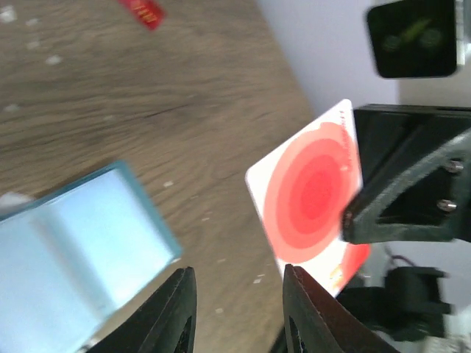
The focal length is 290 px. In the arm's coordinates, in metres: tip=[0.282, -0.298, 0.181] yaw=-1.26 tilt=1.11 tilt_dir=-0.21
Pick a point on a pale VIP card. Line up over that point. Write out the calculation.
Pale VIP card: pixel (303, 185)
Spot straight below the gripper: (76, 302)
Error right in the picture ≈ 0.011 m
Error up in the picture ≈ 0.032 m
Picture right, in the arm's axes = (cos(yaw), sin(yaw)) = (cos(-1.26), sin(-1.26)) = (0.306, -0.952)
Picture up, in the arm's axes = (-sin(yaw), cos(yaw)) = (0.952, 0.306)
Move = error right * picture right + error up * picture up = 0.011 * (0.306, -0.952) + 0.032 * (0.952, 0.306) = (0.034, -0.001) m
Goal = tip + move = (0.282, -0.298) + (0.034, -0.001) = (0.316, -0.299) m
Length of the move = sqrt(0.034^2 + (-0.001)^2) = 0.034 m
Lined up to begin with (within 0.02 m)? 0.034 >= 0.02, so no
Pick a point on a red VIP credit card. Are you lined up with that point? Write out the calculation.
Red VIP credit card: pixel (149, 14)
Spot straight below the gripper: (76, 302)
Error right in the picture ≈ 0.013 m
Error up in the picture ≈ 0.337 m
Picture right, in the arm's axes = (cos(yaw), sin(yaw)) = (cos(-1.26), sin(-1.26)) = (0.306, -0.952)
Picture up, in the arm's axes = (-sin(yaw), cos(yaw)) = (0.952, 0.306)
Move = error right * picture right + error up * picture up = 0.013 * (0.306, -0.952) + 0.337 * (0.952, 0.306) = (0.325, 0.091) m
Goal = tip + move = (0.282, -0.298) + (0.325, 0.091) = (0.607, -0.207) m
Length of the move = sqrt(0.325^2 + 0.091^2) = 0.337 m
Lined up (within 0.02 m)? 0.337 >= 0.02, so no
